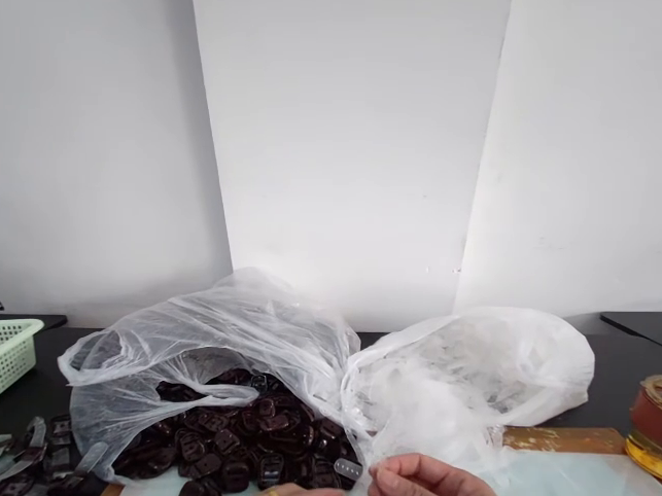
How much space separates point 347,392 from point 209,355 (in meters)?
0.226

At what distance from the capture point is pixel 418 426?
338 mm

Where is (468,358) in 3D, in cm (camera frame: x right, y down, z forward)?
(20.3, 22.0, 47.9)

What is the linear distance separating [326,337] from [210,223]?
0.361 meters

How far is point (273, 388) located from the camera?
42.9cm

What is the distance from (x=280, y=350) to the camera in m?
0.407

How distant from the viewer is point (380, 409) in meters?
0.362

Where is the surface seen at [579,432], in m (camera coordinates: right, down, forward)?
(0.305, 0.303, 0.393)

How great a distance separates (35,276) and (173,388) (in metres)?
0.560

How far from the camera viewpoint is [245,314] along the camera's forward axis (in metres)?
0.474

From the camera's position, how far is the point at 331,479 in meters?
0.299

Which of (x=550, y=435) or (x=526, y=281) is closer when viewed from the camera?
(x=550, y=435)

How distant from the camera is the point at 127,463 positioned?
30.9 centimetres

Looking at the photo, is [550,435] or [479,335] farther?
[479,335]

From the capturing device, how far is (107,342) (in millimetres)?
452

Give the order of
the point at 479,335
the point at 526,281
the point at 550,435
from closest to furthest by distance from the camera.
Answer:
the point at 550,435
the point at 479,335
the point at 526,281

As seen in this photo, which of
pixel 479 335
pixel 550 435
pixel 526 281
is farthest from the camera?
pixel 526 281

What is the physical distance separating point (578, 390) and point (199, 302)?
1.767 ft

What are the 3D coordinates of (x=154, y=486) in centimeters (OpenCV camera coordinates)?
(-18.2, 32.9, 29.9)

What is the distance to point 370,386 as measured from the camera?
381 mm

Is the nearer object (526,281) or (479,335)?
(479,335)

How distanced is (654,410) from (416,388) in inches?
8.80

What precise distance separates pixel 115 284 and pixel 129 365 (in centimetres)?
39.4
